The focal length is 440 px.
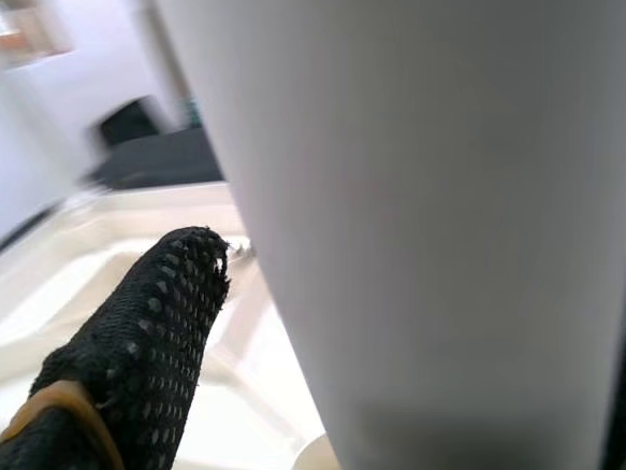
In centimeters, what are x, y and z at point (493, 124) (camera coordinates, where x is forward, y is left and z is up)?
(4.0, -1.7, 1.0)

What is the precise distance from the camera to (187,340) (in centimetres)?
7.0

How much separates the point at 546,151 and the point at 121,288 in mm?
67

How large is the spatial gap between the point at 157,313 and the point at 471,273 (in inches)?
1.83

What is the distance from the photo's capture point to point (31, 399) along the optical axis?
57 millimetres

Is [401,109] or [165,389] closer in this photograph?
[401,109]

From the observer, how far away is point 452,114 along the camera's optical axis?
4.0cm

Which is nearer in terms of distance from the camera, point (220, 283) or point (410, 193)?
point (410, 193)

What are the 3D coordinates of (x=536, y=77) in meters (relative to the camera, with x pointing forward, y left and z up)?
(0.038, -0.020, 0.014)

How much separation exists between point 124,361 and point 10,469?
0.016 m

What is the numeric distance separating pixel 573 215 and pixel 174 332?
0.057 m

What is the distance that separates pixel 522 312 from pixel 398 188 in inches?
0.84

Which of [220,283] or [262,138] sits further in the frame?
[220,283]

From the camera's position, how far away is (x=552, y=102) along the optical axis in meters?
0.039

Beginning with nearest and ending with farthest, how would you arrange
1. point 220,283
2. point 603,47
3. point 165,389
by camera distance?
point 603,47 < point 165,389 < point 220,283

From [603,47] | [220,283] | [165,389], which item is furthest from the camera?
[220,283]

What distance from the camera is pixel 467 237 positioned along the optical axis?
4.5cm

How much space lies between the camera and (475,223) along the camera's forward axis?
1.73 inches

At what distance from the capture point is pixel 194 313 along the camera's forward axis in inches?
3.00

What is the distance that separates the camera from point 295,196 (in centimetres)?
4.9

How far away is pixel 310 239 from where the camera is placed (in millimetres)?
51

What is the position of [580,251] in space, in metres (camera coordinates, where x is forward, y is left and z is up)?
(0.048, -0.030, -0.002)
